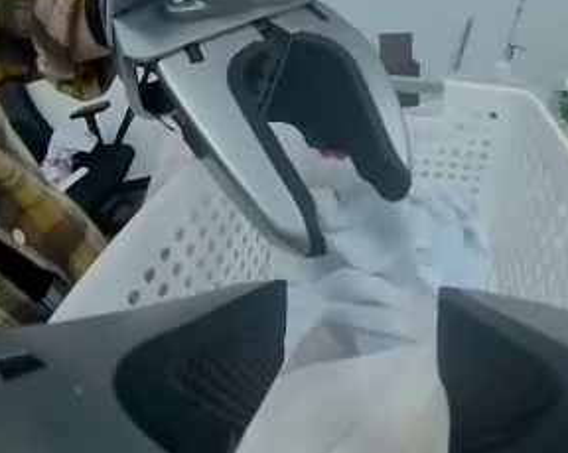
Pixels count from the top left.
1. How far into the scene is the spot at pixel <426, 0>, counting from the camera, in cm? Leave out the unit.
108.2
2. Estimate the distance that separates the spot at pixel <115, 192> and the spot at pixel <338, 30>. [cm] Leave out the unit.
126.0
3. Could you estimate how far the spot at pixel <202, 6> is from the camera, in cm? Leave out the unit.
11.5
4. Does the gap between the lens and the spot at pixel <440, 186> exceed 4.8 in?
yes
